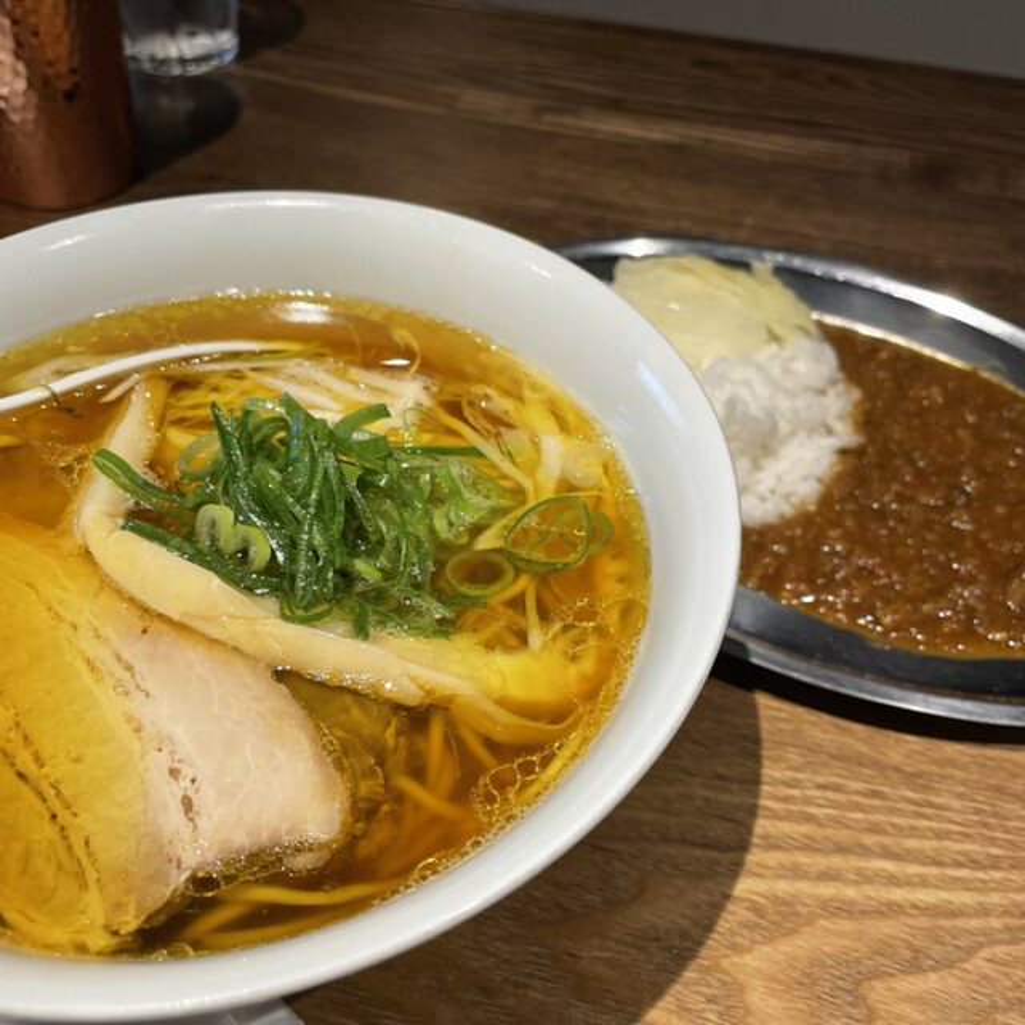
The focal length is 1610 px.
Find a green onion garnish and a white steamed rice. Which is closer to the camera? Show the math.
Green onion garnish: pixel (348, 516), depth: about 33.0 cm
White steamed rice: pixel (782, 423), depth: about 46.0 cm
Depths: 33.0 < 46.0
Closer: green onion garnish
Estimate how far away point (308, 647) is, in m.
0.317
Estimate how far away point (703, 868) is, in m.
0.347
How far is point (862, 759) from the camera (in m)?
0.373
